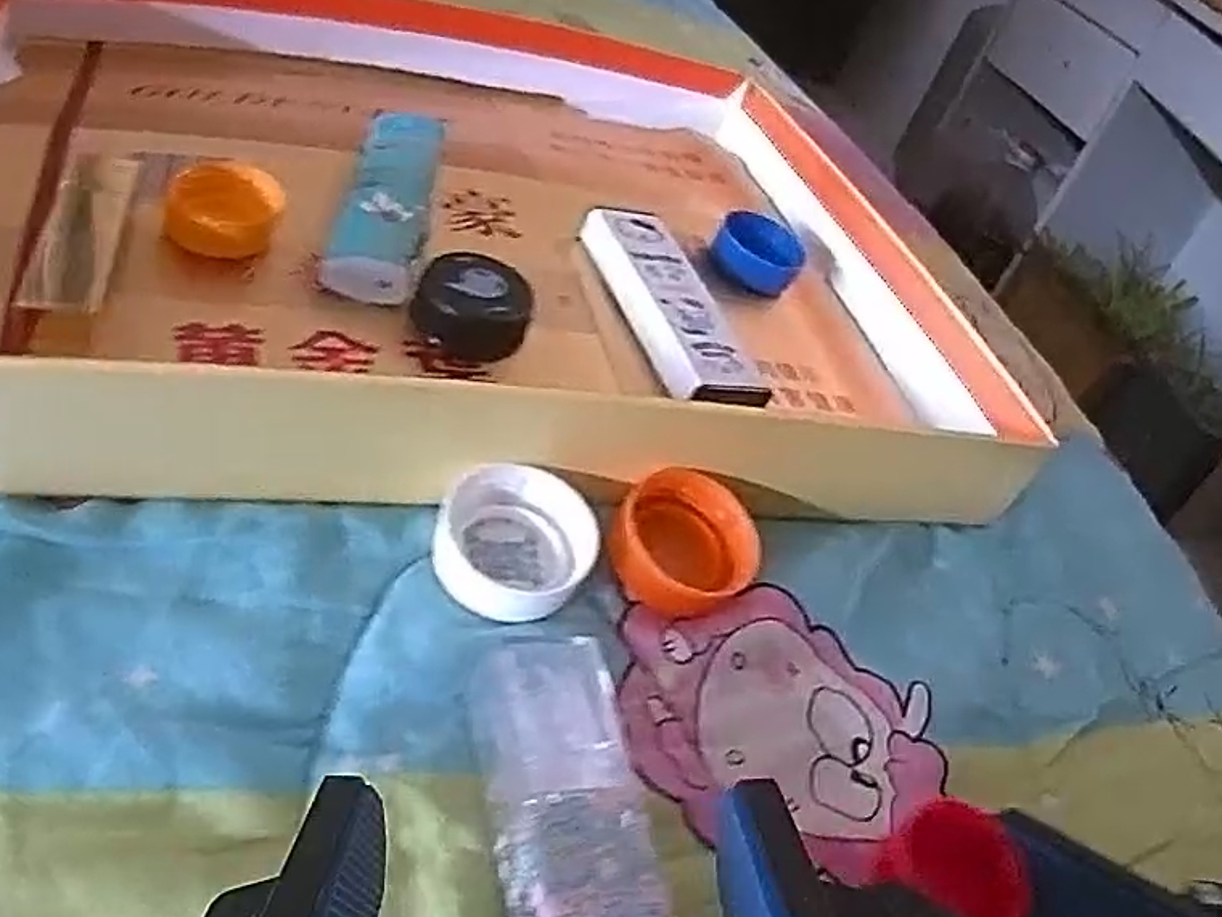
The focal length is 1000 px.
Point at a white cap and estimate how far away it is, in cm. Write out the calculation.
Pixel: (516, 542)
Edge pixels: (441, 508), (585, 580)
Size in the image = sqrt((585 - 441)^2 + (580 - 508)^2) = 161 px
Actual size ≈ 3.1 cm
Depth = focal length * actual size / size in the image = 1000 * 3.1 / 161 = 19.3 cm
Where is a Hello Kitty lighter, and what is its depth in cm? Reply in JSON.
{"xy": [677, 306], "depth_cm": 26.5}
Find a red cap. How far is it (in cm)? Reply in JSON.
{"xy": [963, 861], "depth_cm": 16.1}
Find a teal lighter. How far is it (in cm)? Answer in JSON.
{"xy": [388, 209], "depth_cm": 24.6}
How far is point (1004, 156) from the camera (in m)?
1.54
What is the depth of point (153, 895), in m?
0.13
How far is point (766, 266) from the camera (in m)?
0.30
